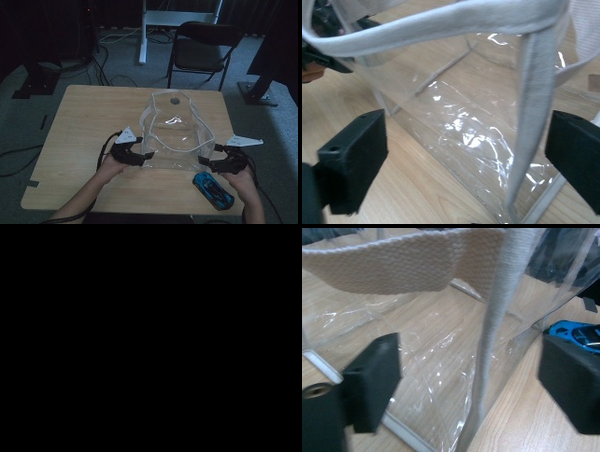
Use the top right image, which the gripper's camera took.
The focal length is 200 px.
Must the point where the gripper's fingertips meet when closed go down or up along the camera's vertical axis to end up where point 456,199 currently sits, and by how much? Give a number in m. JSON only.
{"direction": "down", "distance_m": 0.090}

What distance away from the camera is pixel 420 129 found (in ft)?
0.976

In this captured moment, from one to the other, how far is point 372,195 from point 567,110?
271 millimetres

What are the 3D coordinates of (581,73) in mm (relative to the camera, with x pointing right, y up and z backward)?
(193, 57, -302)

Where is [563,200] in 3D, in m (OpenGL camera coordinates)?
(0.111, -0.088, -0.202)

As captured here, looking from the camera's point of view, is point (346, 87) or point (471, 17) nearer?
point (471, 17)

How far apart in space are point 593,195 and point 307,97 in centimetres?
49.9

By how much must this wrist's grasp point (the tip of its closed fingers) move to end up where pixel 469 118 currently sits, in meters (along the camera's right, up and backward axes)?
(0.021, -0.004, -0.178)

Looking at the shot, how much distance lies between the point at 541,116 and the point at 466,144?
0.185 metres

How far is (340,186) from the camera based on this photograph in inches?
2.44

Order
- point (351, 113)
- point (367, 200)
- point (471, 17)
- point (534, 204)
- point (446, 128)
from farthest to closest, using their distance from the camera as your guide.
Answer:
1. point (351, 113)
2. point (446, 128)
3. point (367, 200)
4. point (534, 204)
5. point (471, 17)

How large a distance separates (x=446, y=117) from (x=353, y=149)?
0.781 feet

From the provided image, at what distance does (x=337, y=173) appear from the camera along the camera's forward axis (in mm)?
61

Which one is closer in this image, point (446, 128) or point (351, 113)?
point (446, 128)

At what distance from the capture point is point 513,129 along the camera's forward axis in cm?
26.6

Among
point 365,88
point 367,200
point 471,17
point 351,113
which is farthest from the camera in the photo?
point 365,88

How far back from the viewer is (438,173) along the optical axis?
248 millimetres

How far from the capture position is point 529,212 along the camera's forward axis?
0.202m

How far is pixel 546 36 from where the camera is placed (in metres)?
0.073

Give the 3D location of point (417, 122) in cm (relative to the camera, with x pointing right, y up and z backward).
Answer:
(-5.0, -1.5, -30.7)

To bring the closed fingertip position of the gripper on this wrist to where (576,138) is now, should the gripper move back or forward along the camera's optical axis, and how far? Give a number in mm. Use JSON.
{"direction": "back", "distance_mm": 36}

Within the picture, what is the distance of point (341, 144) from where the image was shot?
63 mm

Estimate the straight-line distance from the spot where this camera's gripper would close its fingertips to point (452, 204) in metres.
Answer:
0.144

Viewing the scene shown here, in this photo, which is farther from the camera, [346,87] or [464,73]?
[346,87]

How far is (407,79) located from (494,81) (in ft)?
0.530

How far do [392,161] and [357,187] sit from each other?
0.215 meters

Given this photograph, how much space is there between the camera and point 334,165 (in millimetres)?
60
